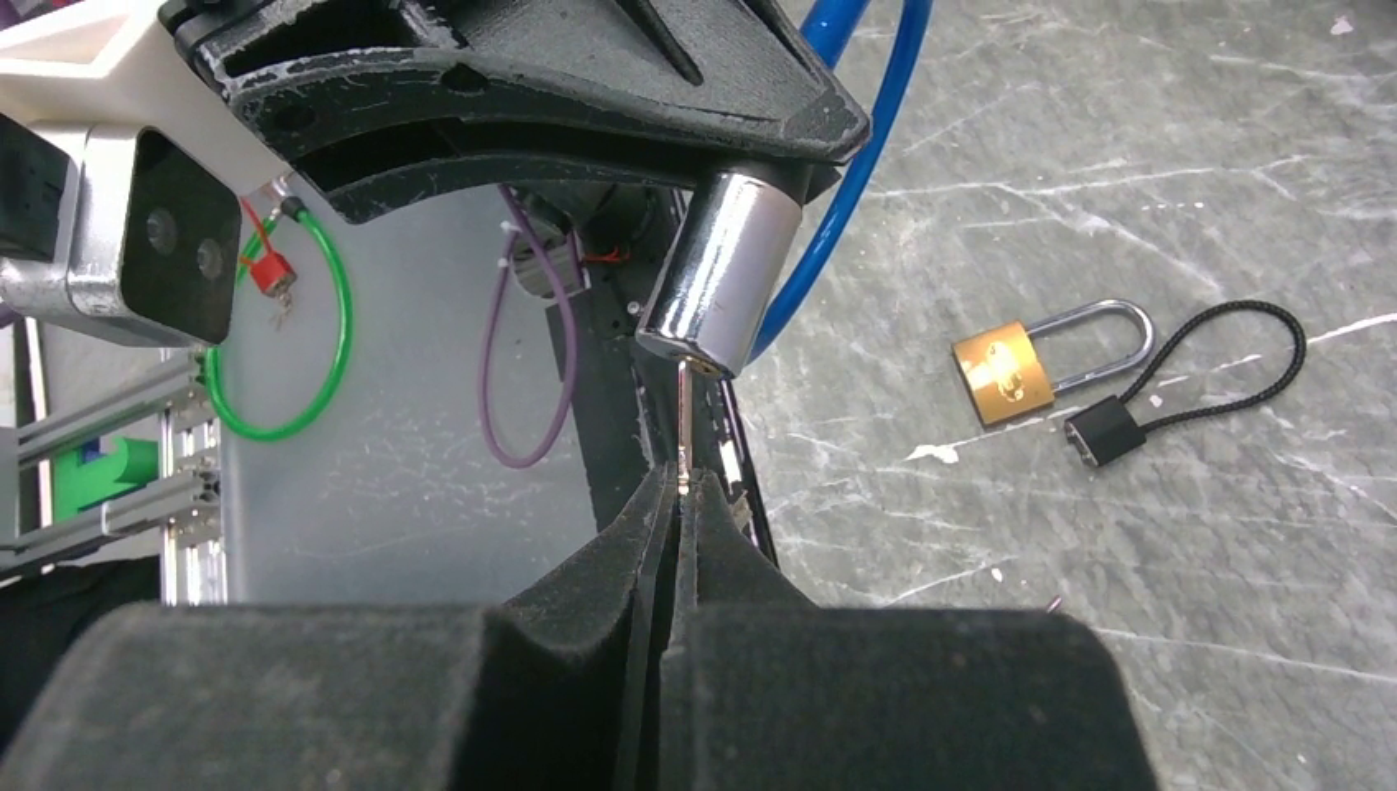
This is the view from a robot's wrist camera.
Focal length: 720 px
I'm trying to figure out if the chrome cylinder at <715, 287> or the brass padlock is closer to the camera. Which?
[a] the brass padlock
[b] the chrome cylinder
b
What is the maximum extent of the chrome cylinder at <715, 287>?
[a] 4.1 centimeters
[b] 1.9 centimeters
a
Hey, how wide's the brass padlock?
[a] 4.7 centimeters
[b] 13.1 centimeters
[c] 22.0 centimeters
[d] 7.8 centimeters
a
